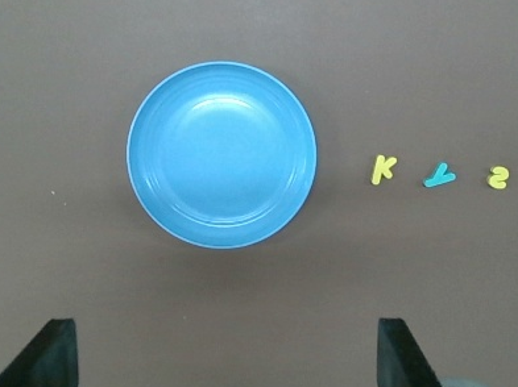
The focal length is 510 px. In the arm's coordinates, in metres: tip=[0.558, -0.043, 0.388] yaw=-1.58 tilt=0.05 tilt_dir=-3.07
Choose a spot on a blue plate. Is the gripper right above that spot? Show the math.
Blue plate: at (220, 137)
Spot straight below the gripper: (250, 146)
Gap right in the picture: about -0.031 m
Gap up in the picture: about 0.010 m
Picture right, in the arm's axes = (cos(yaw), sin(yaw)) = (cos(-1.58), sin(-1.58)) = (-0.009, -1.000)
Picture up, in the arm's axes = (-sin(yaw), cos(yaw)) = (1.000, -0.009)
Move = gap right * picture right + gap up * picture up = -0.031 * (-0.009, -1.000) + 0.010 * (1.000, -0.009) = (0.010, 0.031) m
New position = tip + move = (0.558, -0.043) + (0.010, 0.031) = (0.568, -0.012) m
Distance to move = sqrt(0.010^2 + 0.031^2) = 0.033 m
Lined up (within 0.02 m)? 0.033 >= 0.02, so no
